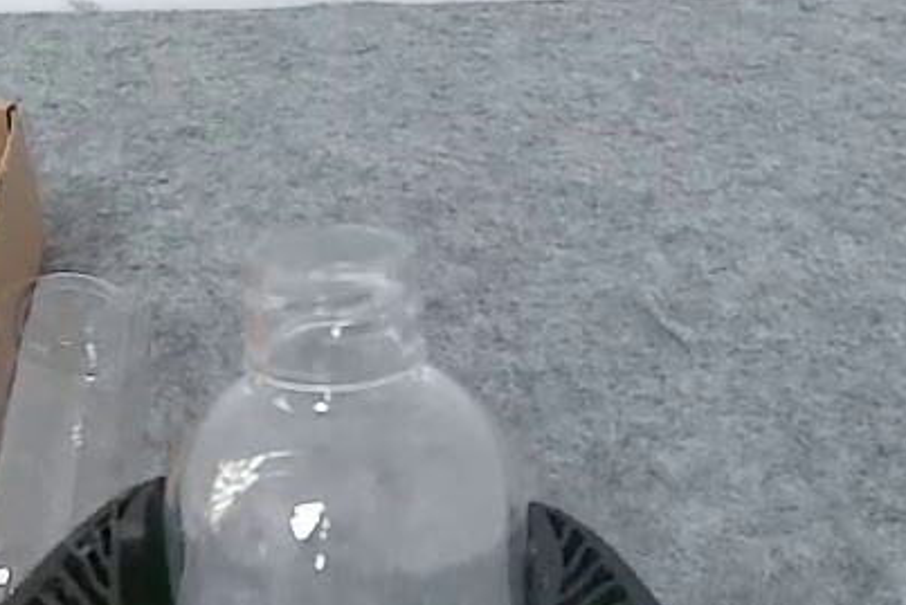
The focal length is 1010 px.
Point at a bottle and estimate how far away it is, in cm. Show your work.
Pixel: (345, 597)
Opposite edges: (181, 548), (515, 535)
Apparent size = sqrt((515 - 181)**2 + (548 - 535)**2) = 334 px
Actual size ~ 4.2 cm
Depth = focal length * actual size / apparent size = 1010 * 4.2 / 334 = 12.7 cm
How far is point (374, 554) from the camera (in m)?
0.126
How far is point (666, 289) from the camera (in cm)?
34.6
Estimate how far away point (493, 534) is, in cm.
12.7
